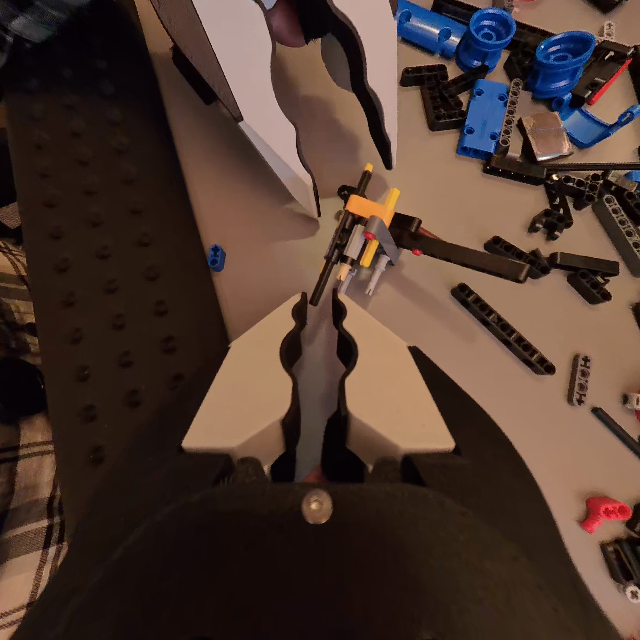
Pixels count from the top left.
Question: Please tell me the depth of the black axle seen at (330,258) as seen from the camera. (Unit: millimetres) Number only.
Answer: 139

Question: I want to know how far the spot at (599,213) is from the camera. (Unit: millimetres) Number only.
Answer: 174

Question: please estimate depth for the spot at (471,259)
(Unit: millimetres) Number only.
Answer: 133

